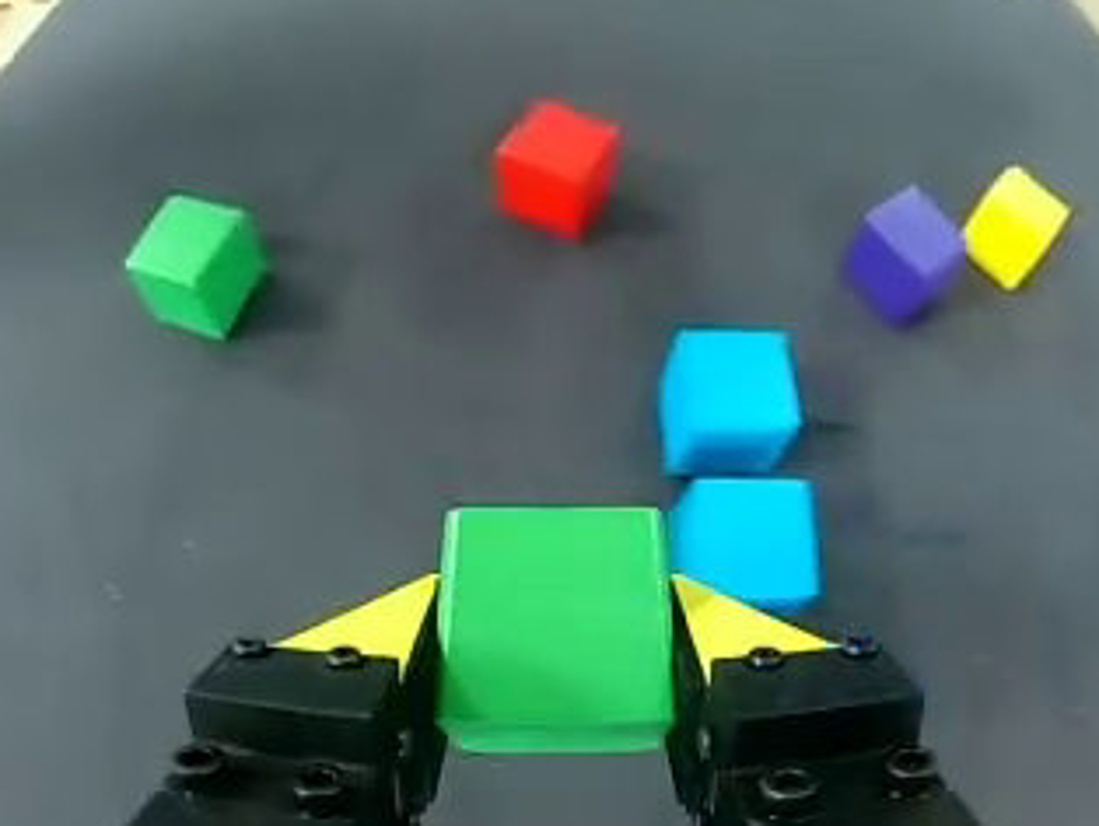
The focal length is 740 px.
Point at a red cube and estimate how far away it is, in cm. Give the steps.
Pixel: (554, 159)
Edge pixels: (532, 221), (575, 114)
Apparent size = sqrt((575 - 532)^2 + (221 - 114)^2) = 115 px
Real size ≈ 3.9 cm
Depth = focal length * real size / apparent size = 740 * 3.9 / 115 = 25.1 cm
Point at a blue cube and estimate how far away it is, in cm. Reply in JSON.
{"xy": [726, 379], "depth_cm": 19.0}
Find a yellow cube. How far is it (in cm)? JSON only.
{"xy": [1016, 222], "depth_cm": 24.2}
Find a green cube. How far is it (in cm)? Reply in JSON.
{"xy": [554, 621], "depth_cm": 8.5}
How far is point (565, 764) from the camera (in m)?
0.158
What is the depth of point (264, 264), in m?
0.229
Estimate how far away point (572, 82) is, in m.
0.299
